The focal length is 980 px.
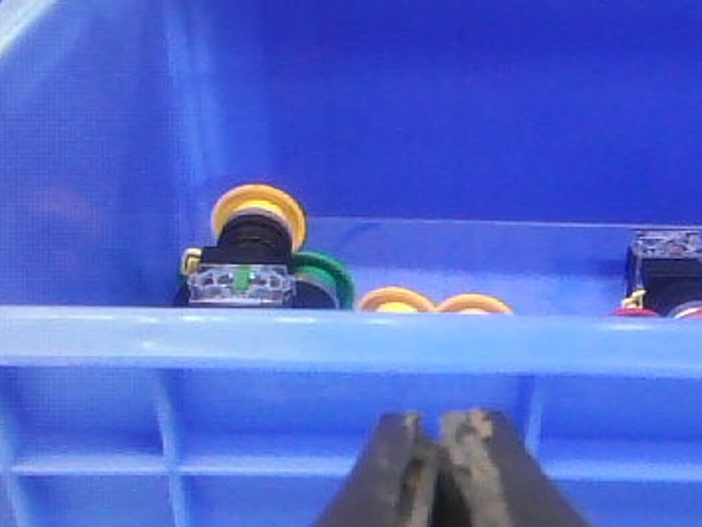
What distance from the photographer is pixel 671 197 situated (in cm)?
48.1

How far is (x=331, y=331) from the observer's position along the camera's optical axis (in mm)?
163

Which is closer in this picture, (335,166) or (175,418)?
(175,418)

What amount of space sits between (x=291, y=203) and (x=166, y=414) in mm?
235

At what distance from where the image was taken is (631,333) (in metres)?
0.160

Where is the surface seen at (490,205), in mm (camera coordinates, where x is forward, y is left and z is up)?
(489, -70, 29)

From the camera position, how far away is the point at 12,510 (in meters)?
0.183

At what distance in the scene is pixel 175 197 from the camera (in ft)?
1.477

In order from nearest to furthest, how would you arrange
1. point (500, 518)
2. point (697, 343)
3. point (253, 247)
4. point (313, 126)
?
1. point (500, 518)
2. point (697, 343)
3. point (253, 247)
4. point (313, 126)

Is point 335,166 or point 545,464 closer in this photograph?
point 545,464

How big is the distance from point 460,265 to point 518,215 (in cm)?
4.8

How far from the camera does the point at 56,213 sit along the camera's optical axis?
0.308 m

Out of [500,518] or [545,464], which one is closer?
[500,518]

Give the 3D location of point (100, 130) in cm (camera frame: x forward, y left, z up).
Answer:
(35.2, 8.7, 4.6)

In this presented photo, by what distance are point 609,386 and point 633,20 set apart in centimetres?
31.2

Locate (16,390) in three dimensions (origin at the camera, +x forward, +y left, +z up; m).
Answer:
(0.169, 0.055, -0.021)

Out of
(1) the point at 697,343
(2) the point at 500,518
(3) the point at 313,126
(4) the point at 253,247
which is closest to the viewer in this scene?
(2) the point at 500,518

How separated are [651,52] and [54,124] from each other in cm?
26.8

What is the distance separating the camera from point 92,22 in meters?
0.341

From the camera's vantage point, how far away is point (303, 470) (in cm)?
17.4

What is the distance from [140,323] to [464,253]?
32.2cm

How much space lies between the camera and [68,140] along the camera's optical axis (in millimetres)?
320

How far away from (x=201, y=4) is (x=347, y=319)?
0.309m
